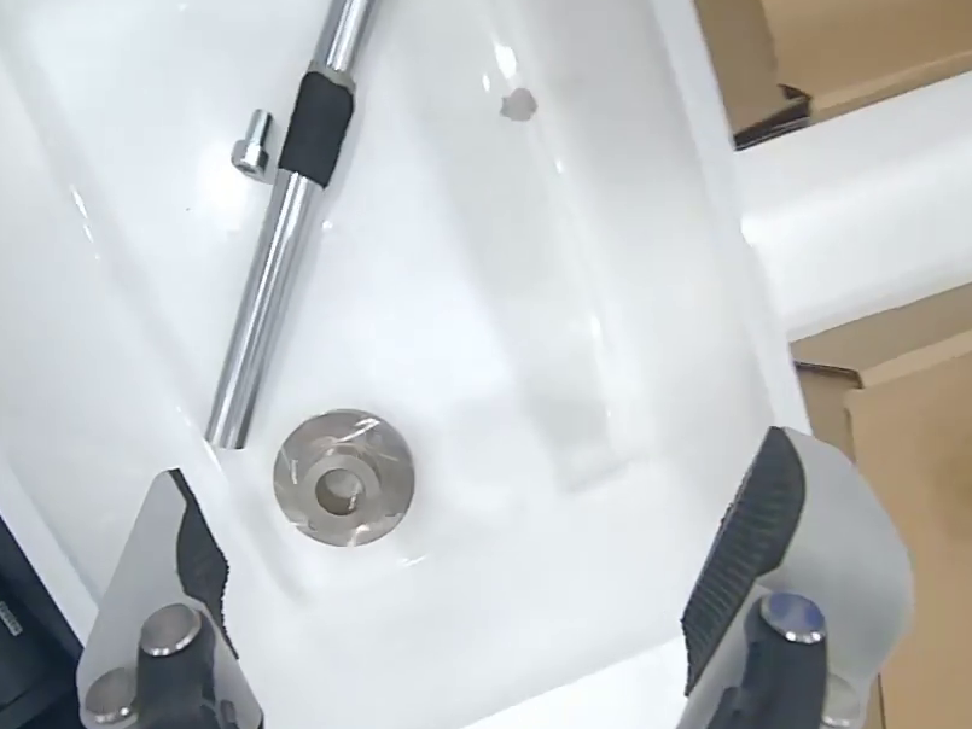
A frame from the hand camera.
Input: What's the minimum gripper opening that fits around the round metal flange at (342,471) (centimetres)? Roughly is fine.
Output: 5 centimetres.
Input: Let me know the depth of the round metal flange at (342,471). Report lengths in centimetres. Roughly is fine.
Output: 23 centimetres.
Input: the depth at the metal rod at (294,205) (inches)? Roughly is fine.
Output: 8 inches.
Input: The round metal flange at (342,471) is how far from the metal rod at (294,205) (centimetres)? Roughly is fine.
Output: 10 centimetres.
